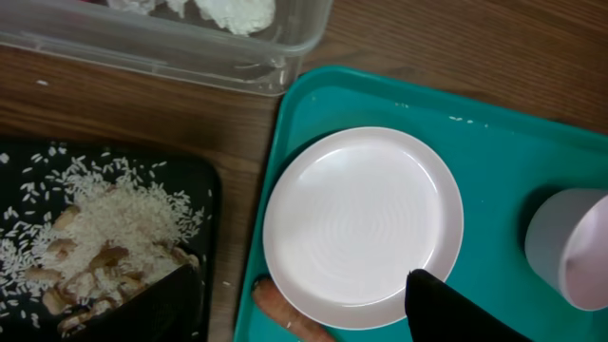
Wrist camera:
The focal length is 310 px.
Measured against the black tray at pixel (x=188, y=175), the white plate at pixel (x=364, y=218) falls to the right in the image.
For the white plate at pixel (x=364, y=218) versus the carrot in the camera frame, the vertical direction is up.
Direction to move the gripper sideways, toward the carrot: left.
